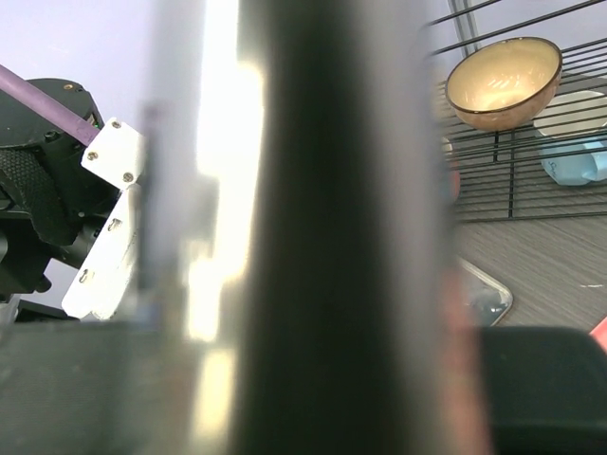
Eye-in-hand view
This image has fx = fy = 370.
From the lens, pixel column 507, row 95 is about 46.3 centimeters away.
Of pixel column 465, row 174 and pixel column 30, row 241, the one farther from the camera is pixel column 465, row 174.
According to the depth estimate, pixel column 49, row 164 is 16.6 centimeters from the camera.
